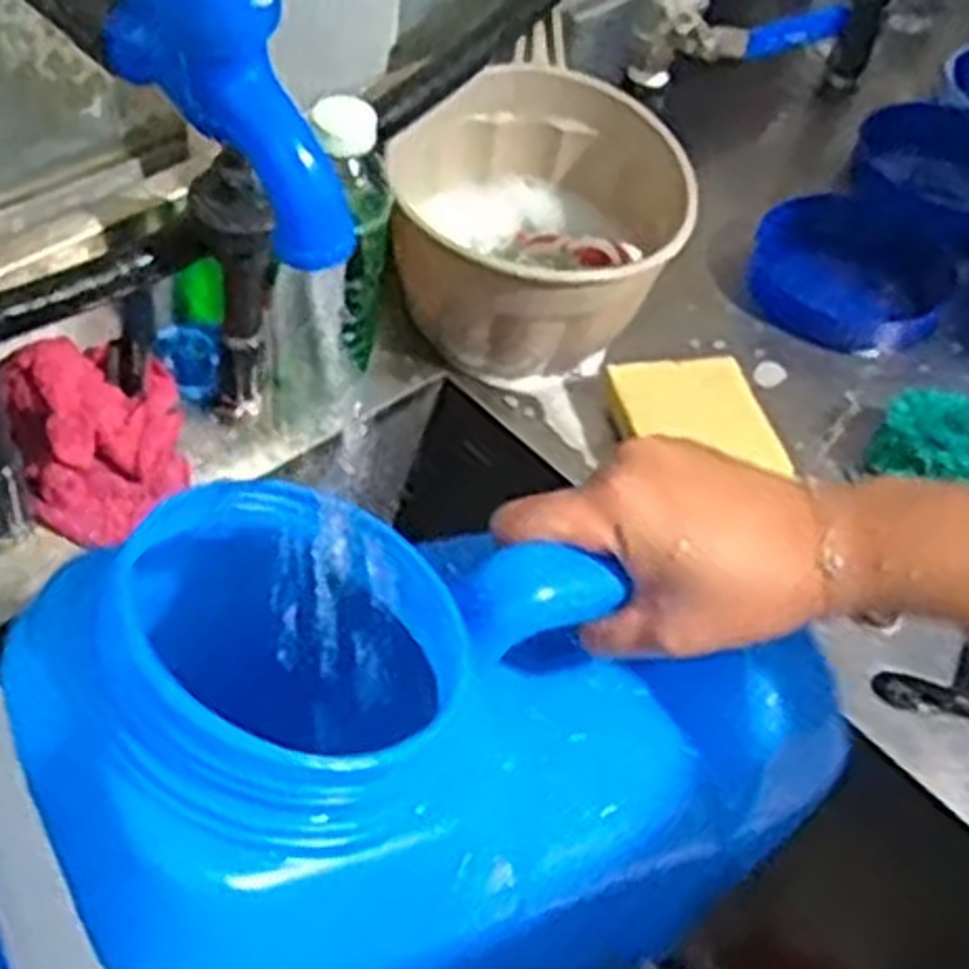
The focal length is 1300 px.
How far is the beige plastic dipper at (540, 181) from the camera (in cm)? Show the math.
Endpoints: (540, 63), (540, 377)
Physical span ≈ 18.1 cm
Apparent span = 377 - 63 = 314 px
Depth = focal length · physical span / apparent span = 1300 · 18.1 / 314 = 74.9 cm
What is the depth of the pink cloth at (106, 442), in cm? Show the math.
Endpoints: (97, 348), (97, 547)
Physical span ≈ 10.4 cm
Apparent span = 547 - 348 = 199 px
Depth = focal length · physical span / apparent span = 1300 · 10.4 / 199 = 67.9 cm
